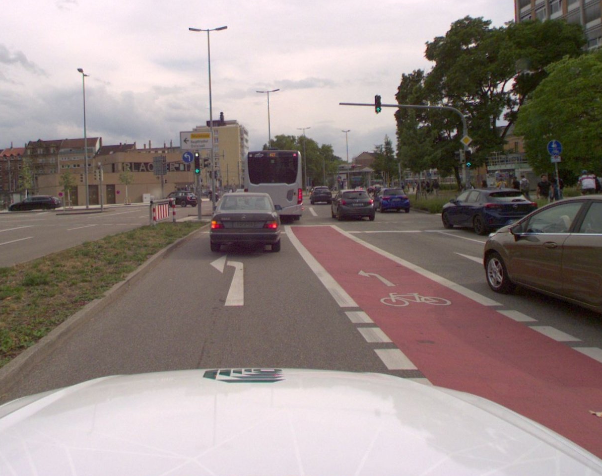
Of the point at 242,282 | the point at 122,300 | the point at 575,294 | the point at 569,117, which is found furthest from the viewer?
the point at 569,117

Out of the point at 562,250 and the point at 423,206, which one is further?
the point at 423,206

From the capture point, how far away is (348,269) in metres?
9.13

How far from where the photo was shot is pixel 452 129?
5511 cm

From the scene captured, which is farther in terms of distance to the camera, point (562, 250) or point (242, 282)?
point (242, 282)

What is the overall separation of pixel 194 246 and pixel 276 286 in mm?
5483

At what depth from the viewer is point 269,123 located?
52350 millimetres

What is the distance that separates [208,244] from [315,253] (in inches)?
131

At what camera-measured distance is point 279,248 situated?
1152 centimetres

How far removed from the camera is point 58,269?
7.91 meters

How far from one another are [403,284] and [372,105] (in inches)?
691

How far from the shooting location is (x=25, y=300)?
5987 mm

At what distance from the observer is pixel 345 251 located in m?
11.7

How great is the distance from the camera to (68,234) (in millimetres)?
15923

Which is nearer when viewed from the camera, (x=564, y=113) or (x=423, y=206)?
(x=564, y=113)

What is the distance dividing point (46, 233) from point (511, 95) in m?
50.0

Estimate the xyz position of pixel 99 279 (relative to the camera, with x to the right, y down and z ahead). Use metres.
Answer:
(-3.22, 0.65, 7.35)

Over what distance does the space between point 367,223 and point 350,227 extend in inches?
40.2

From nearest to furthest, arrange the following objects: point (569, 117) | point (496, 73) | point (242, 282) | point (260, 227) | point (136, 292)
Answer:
point (136, 292) < point (242, 282) < point (260, 227) < point (569, 117) < point (496, 73)

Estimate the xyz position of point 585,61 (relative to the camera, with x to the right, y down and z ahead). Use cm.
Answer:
(1224, -773, 2231)

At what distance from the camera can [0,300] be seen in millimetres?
5838

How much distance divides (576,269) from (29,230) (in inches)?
745

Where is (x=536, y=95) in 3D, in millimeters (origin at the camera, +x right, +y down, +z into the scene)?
(10816, -6711, 23719)
